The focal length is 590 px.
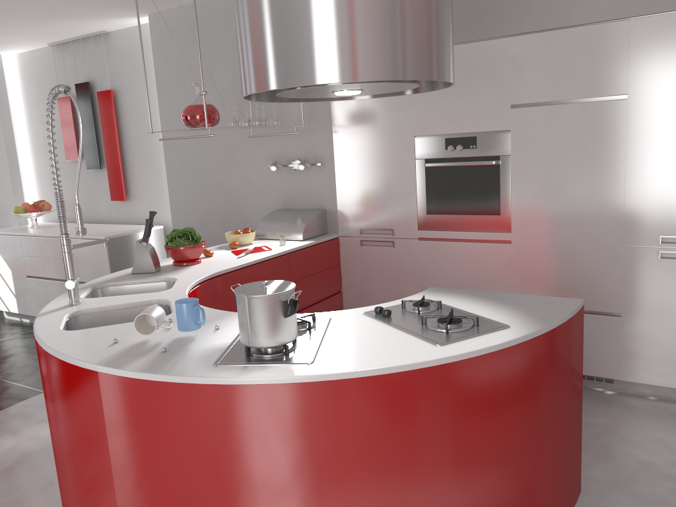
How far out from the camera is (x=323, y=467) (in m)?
1.66

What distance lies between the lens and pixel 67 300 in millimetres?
2654

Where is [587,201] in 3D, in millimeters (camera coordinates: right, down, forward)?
(1369, -288, 3215)

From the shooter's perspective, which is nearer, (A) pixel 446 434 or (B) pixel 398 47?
(B) pixel 398 47

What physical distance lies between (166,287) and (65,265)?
584 mm

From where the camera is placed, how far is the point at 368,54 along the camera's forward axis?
148cm

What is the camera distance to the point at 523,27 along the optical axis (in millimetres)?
3216

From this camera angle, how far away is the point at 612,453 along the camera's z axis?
108 inches

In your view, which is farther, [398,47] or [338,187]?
[338,187]

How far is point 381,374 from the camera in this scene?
1634mm

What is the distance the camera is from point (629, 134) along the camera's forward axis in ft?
10.0

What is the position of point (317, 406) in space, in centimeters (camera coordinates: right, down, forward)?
(-6, 43, 163)

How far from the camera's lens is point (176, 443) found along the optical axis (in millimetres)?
1711

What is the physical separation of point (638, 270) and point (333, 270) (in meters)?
1.88

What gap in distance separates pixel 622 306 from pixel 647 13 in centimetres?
152

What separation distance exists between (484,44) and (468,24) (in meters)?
0.15

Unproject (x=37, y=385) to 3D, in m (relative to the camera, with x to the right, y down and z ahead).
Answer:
(-2.06, 0.90, 4.02)

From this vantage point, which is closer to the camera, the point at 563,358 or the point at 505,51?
the point at 563,358

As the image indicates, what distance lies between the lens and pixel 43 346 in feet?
6.69

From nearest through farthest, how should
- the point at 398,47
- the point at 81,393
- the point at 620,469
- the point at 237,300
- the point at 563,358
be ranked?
the point at 398,47, the point at 237,300, the point at 81,393, the point at 563,358, the point at 620,469

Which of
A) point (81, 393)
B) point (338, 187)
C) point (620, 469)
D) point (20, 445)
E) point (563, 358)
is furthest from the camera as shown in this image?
point (338, 187)

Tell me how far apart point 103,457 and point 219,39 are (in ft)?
10.9

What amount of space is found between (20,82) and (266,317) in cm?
562
